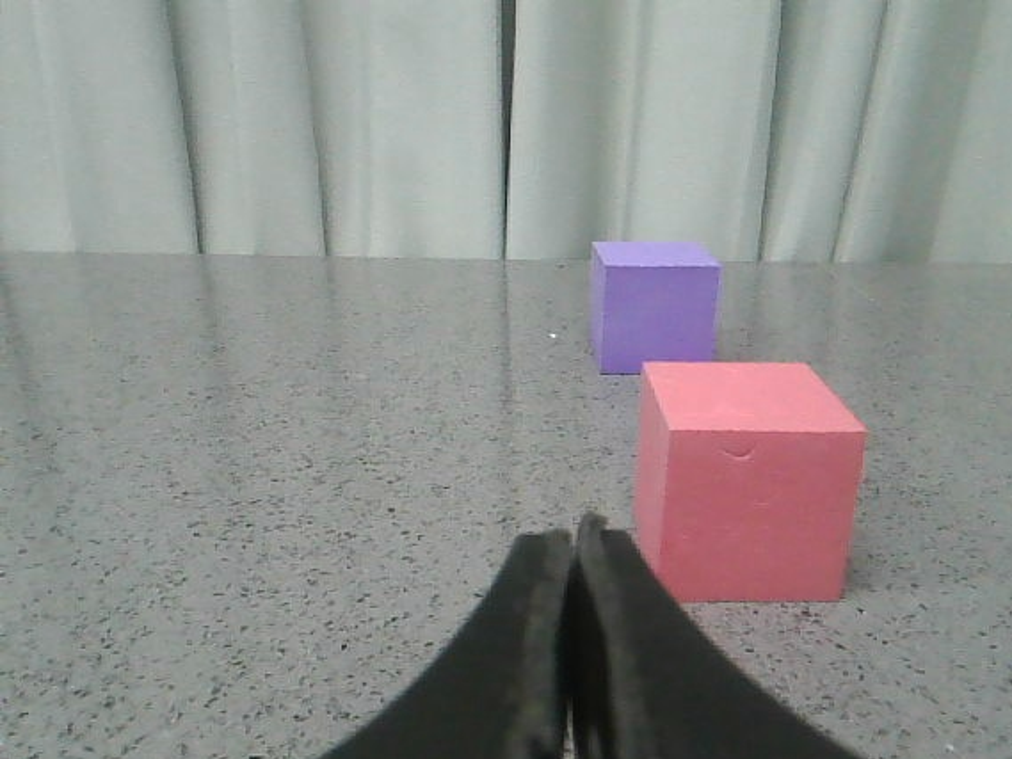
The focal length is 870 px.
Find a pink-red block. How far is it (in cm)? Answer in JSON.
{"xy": [749, 463], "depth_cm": 26.0}
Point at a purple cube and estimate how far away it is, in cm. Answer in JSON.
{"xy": [653, 288], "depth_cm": 45.5}
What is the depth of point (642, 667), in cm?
8.2
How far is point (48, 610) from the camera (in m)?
0.267
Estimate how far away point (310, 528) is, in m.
0.315
